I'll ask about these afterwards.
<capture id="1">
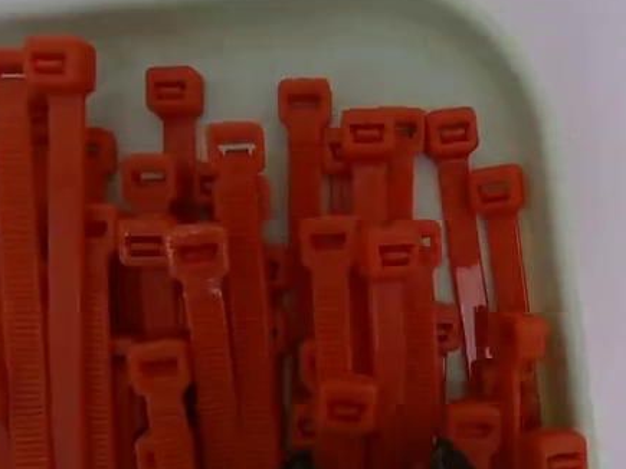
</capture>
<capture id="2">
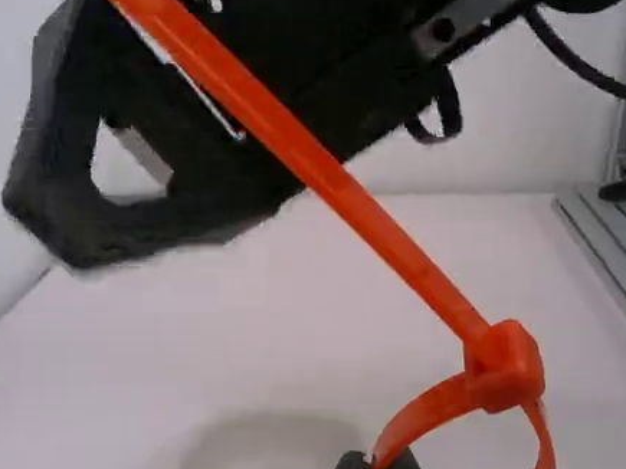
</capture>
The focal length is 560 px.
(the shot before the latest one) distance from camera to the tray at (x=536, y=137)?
10.0cm
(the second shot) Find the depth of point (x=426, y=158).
86.2cm
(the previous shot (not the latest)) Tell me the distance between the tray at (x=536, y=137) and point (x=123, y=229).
7.4cm
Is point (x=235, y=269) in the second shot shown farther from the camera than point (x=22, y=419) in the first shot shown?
yes
